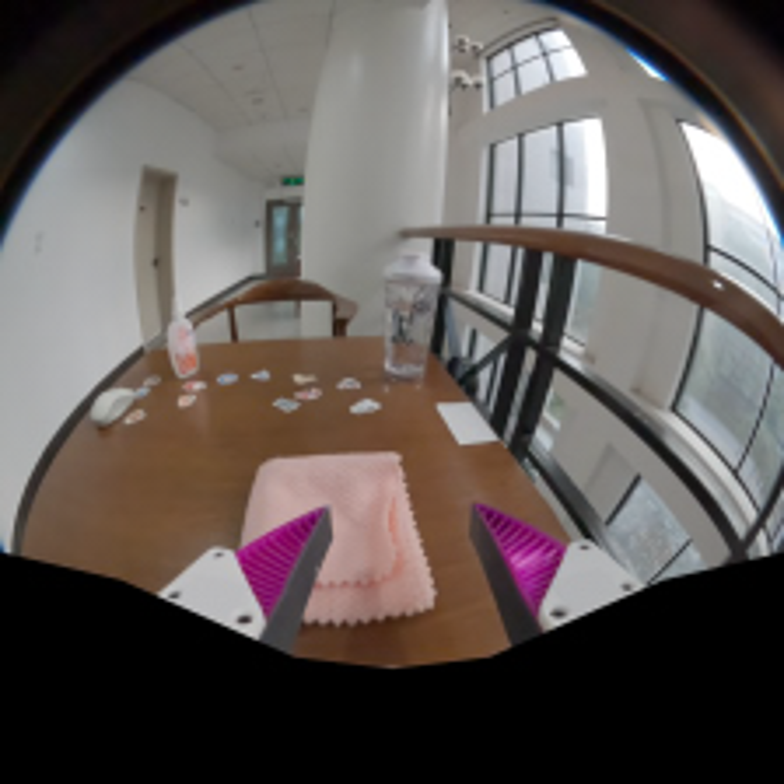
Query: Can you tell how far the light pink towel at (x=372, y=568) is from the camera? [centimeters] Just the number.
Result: 20.1
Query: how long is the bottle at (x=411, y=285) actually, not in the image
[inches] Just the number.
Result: 7.8
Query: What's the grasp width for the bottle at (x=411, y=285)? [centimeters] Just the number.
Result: 6.9
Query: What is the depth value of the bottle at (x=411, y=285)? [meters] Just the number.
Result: 0.430
